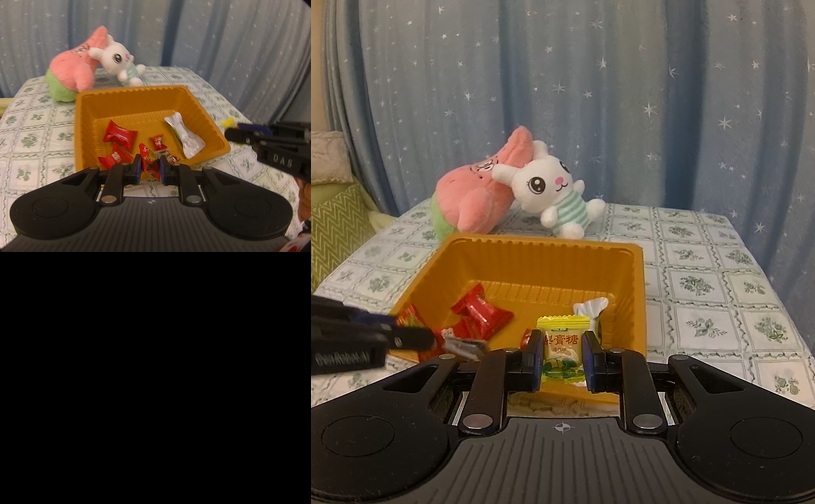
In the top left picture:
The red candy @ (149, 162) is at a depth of 14.1 cm.
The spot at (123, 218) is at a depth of 4.8 cm.
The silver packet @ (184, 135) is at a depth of 31.0 cm.
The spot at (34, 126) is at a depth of 28.0 cm.
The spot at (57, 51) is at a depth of 57.6 cm.
